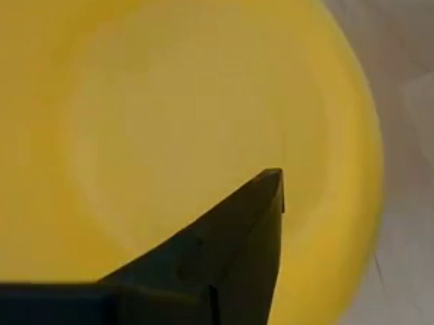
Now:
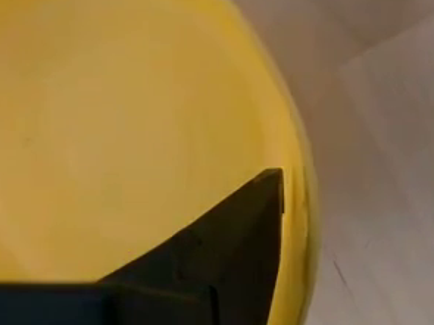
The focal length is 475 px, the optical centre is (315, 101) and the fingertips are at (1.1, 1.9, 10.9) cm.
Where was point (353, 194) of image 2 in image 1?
[399, 200]
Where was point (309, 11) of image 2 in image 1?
[380, 34]
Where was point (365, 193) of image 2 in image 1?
[410, 200]
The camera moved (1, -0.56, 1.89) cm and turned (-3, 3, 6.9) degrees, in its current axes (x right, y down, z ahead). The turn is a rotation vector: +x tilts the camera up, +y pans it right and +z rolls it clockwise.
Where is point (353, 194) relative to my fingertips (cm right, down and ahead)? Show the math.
Same point in image 1: (399, 200)
Lens distortion: small
With the camera's turn undone = (399, 200) rotated by (3, -3, -6.9) degrees = (383, 165)
Disparity in x = 383 - 353 = 30 px
Pixels from centre = 383 - 315 = 68 px
Depth = (focal length · move right - pixels from centre · move ahead) / disparity = (475 · 1 - 68 · 1.89) / 30 = (475 - 128.52) / 30 = 346.48 / 30 = 11.5 cm
Right of the camera = (x - centre x) · depth / focal length = (353 - 315) · 11.5 / 475 = 0.9 cm
Down from the camera = (y - centre y) · depth / focal length = (194 - 101) · 11.5 / 475 = 2.3 cm
Offset = (right, down, depth) - fingertips = (0.9, 2.3, 11.5) - (1.1, 1.9, 10.9) = (-0.2, 0.4, 0.6) cm
Would closing now pinch that exact spot? yes
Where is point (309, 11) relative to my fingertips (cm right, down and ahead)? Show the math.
Same point in image 1: (380, 34)
Lens distortion: small
With the camera's turn undone = (380, 34) rotated by (3, -3, -6.9) degrees = (345, 3)
Disparity in x = 345 - 309 = 36 px
Pixels from centre = 345 - 315 = 30 px
Depth = (focal length · move right - pixels from centre · move ahead) / disparity = (475 · 1 - 30 · 1.89) / 36 = (475 - 56.7) / 36 = 418.3 / 36 = 11.6 cm
Right of the camera = (x - centre x) · depth / focal length = (309 - 315) · 11.6 / 475 = -0.1 cm
Down from the camera = (y - centre y) · depth / focal length = (11 - 101) · 11.6 / 475 = -2.2 cm
Offset = (right, down, depth) - fingertips = (-0.1, -2.2, 11.6) - (1.1, 1.9, 10.9) = (-1.2, -4.1, 0.7) cm
Would closing now pinch that exact spot? no
